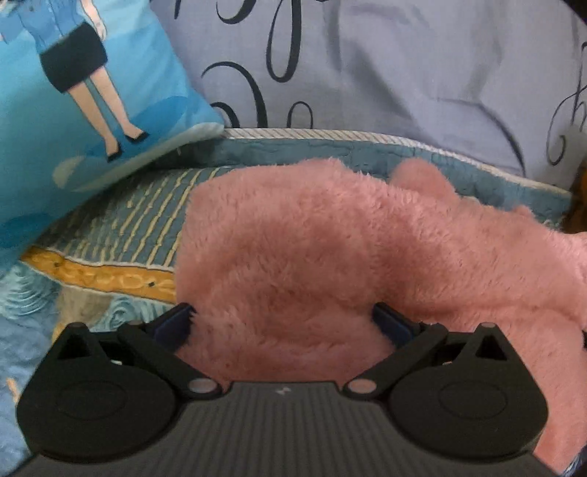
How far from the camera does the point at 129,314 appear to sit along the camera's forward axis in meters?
0.187

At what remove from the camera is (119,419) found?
1.72 inches

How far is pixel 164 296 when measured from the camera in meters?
0.192

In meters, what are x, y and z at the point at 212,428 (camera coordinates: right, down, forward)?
(-0.014, 0.037, 0.047)

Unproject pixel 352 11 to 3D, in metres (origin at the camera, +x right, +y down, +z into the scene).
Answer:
(0.057, -0.190, 0.162)

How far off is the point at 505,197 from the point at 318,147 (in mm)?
237

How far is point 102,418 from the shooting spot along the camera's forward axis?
0.139ft

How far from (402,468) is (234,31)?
27.2cm

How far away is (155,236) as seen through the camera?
0.222 meters

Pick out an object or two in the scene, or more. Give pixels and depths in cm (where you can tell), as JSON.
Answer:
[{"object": "grey pillow", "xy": [404, 73], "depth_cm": 19.2}, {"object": "quilt", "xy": [121, 220]}]

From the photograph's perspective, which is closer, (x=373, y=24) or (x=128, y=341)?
(x=128, y=341)

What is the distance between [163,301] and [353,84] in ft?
0.758

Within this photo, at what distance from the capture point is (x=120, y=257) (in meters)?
0.215

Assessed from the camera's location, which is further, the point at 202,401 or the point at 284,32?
the point at 284,32

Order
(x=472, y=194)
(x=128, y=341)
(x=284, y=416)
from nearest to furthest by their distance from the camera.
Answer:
(x=284, y=416) < (x=128, y=341) < (x=472, y=194)

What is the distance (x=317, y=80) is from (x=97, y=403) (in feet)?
0.817

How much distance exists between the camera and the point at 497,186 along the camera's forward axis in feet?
0.816

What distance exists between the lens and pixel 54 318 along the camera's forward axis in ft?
0.568
